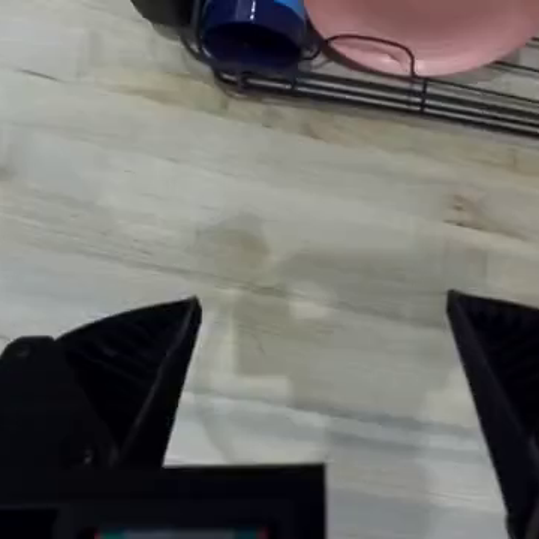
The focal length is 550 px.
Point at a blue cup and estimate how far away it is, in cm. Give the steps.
Location: (258, 45)
Edges: (201, 33), (306, 33)
Span in the image = 306 − 201 = 105 px
Real span ≈ 7.5 cm
Depth = focal length × real span / span in the image = 550 × 7.5 / 105 = 39.3 cm
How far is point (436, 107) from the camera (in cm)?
46.3
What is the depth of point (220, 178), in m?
0.45
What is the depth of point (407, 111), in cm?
46.1
